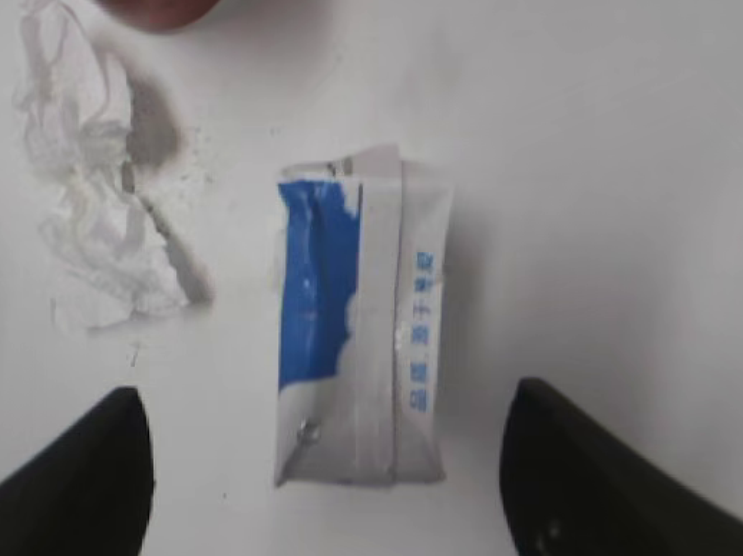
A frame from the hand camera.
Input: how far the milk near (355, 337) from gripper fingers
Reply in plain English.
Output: The milk near (355, 337) is 3 cm away.
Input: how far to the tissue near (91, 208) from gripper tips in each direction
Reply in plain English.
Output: Travel 7 cm left, 1 cm up and 12 cm forward.
